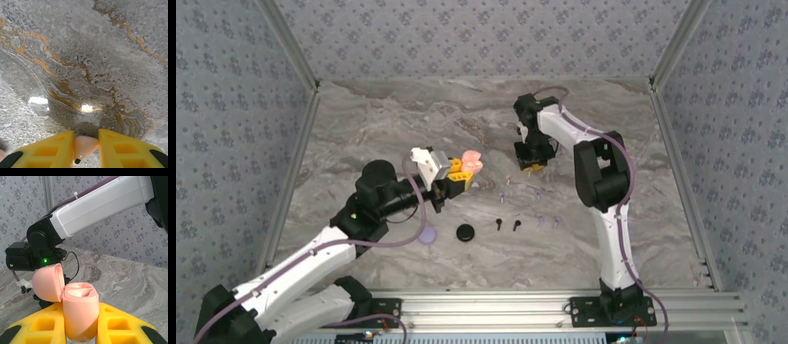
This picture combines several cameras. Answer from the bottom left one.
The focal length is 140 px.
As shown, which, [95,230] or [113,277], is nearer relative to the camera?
[113,277]

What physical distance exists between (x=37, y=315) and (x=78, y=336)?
2.4 centimetres

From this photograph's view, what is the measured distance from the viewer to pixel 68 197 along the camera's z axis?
77.8 centimetres

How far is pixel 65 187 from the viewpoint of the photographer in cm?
75.9

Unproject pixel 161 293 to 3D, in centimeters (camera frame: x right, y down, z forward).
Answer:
(28.0, 12.0, 51.0)

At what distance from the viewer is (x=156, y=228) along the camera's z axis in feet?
2.16

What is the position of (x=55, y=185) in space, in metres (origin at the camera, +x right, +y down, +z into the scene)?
(-0.161, -0.427, 0.771)

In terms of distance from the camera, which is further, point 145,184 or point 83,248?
point 83,248

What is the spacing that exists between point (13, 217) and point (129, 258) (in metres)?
0.64

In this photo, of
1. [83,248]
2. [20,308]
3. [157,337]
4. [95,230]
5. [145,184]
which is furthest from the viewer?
[83,248]

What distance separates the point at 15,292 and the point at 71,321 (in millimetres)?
493

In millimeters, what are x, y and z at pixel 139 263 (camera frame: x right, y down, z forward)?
(266, 16, 679)

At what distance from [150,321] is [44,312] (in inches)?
16.69

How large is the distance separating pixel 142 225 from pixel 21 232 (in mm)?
613

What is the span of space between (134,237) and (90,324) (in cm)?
71.7

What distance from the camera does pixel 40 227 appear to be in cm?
24.9

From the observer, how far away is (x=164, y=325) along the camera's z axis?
1.304ft

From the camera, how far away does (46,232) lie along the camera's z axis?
253 mm

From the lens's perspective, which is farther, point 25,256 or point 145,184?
point 25,256

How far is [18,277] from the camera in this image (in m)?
0.56

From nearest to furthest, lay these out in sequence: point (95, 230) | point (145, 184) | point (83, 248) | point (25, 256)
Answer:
point (145, 184)
point (25, 256)
point (95, 230)
point (83, 248)

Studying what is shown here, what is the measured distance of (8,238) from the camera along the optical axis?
63.6 centimetres

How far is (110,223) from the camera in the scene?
750mm
